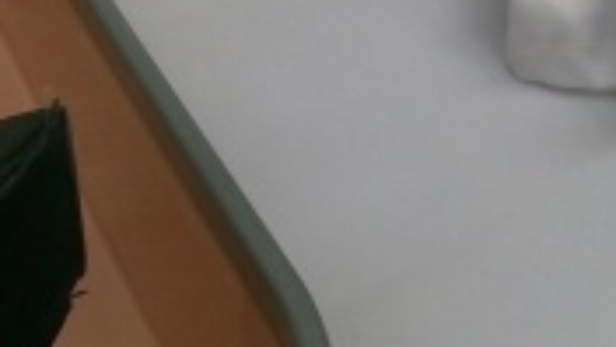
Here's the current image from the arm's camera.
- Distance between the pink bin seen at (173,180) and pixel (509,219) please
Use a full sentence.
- The actual distance between the pink bin seen at (173,180) and pixel (509,219) is close to 129 mm.
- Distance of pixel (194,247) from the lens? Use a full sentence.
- From the lens, pixel (194,247) is about 142 mm away.
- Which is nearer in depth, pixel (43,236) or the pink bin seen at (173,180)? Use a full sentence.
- Of pixel (43,236) and the pink bin seen at (173,180), the one in front from the camera's view is pixel (43,236).
